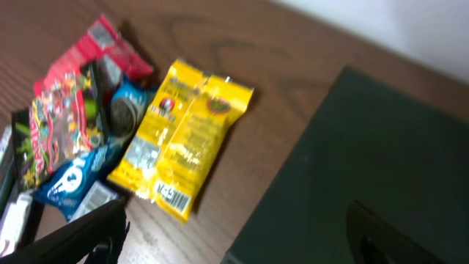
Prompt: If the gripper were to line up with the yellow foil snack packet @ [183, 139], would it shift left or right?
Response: left

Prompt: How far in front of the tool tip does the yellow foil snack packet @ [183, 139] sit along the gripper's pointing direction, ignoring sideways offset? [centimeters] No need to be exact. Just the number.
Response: 17

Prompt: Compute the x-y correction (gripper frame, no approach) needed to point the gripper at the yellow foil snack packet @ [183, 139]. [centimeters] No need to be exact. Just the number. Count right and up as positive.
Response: -6, -5

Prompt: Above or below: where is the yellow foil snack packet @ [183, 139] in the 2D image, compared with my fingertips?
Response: above

